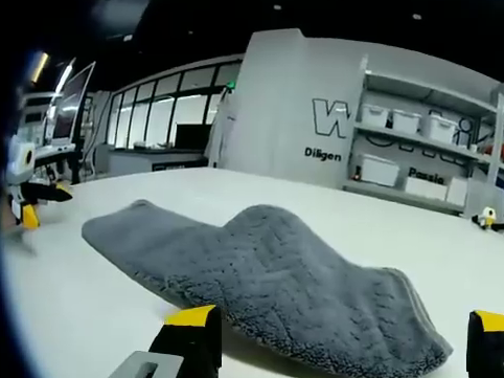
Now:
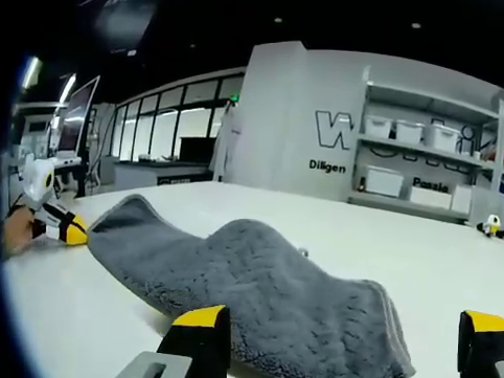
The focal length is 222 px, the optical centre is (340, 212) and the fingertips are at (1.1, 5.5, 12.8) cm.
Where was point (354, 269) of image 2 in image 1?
[363, 257]
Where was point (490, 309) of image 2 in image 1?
[498, 309]
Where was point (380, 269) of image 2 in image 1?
[383, 257]
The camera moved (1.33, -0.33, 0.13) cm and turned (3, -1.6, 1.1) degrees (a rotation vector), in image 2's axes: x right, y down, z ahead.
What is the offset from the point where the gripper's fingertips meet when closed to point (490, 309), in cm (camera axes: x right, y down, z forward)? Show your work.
In image 1: (498, 309)
Lens distortion: too large to triangulate
Depth ≈ 24.9 cm
Right of the camera ≈ 22.2 cm
Down from the camera ≈ 14.4 cm
From the fingertips = (right, down, depth) − fingertips = (22.2, 14.4, 24.9) − (1.1, 5.5, 12.8) = (21.1, 8.9, 12.1) cm
Would the fingertips close on that exact spot? no
